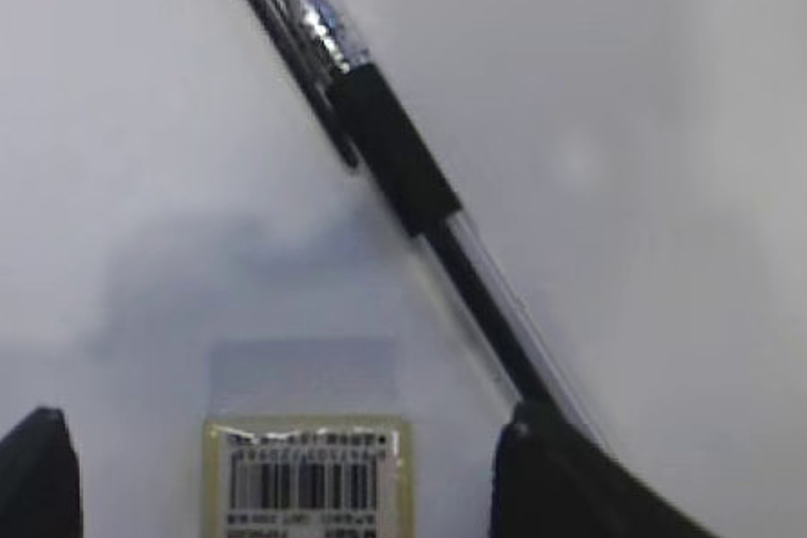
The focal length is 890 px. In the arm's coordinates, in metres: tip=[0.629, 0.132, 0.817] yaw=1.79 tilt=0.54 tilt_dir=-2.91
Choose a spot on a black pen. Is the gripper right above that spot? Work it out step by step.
Black pen: pixel (324, 51)
Where the gripper would land: (280, 422)
Error right in the picture ≈ 0.008 m
Error up in the picture ≈ 0.063 m
Picture right, in the arm's axes = (cos(yaw), sin(yaw)) = (cos(1.79), sin(1.79)) = (-0.217, 0.976)
Picture up, in the arm's axes = (-sin(yaw), cos(yaw)) = (-0.976, -0.217)
Move = error right · picture right + error up · picture up = 0.008 · (-0.217, 0.976) + 0.063 · (-0.976, -0.217) = (-0.063, -0.006) m
Target = tip + move = (0.629, 0.132) + (-0.063, -0.006) = (0.566, 0.126) m
Length of the move = √((-0.063)² + (-0.006)²) = 0.063 m
Lined up (within 0.02 m)? 0.063 ≥ 0.02, so no
